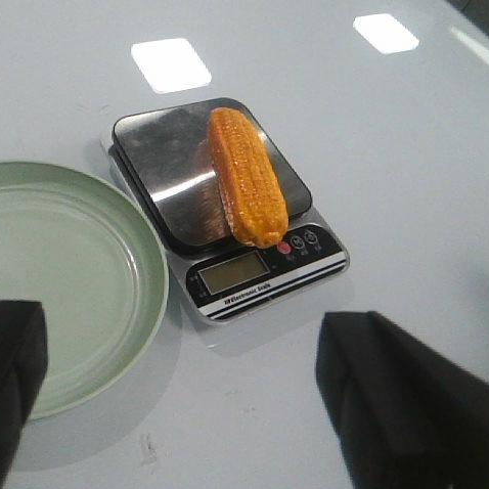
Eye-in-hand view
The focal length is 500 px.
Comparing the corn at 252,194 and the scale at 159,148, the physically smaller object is the corn.
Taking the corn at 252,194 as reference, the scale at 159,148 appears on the left side in the photo.
